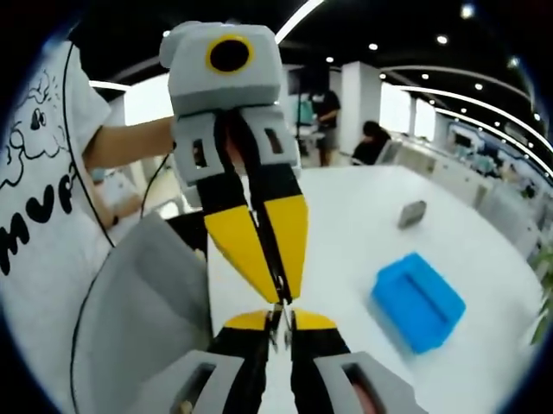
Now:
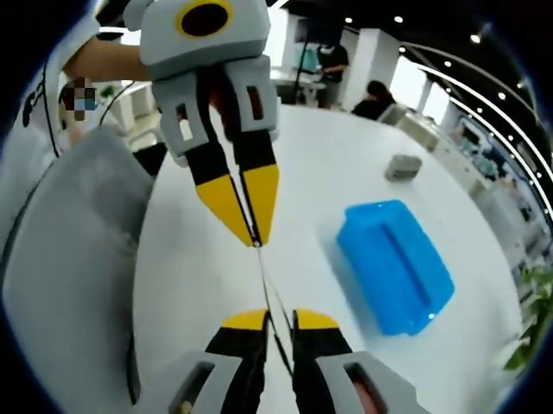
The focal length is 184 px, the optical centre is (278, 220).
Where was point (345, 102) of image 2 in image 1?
[342, 144]
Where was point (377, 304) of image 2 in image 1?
[408, 333]
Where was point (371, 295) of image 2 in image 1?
[404, 329]
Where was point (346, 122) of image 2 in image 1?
[352, 175]
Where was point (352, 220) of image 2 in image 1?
[382, 278]
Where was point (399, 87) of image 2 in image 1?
[388, 115]
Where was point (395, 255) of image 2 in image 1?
[416, 294]
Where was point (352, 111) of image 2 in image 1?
[353, 155]
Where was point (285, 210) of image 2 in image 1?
[329, 279]
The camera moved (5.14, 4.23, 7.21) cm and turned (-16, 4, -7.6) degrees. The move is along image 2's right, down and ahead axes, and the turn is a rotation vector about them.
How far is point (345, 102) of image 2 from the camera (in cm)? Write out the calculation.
In image 1: (342, 144)
Lens distortion: too large to triangulate
Depth by eye ≈ 337.3 cm
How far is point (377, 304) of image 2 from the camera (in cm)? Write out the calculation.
In image 1: (408, 333)
Lens distortion: too large to triangulate
Depth by eye ≈ 17.4 cm
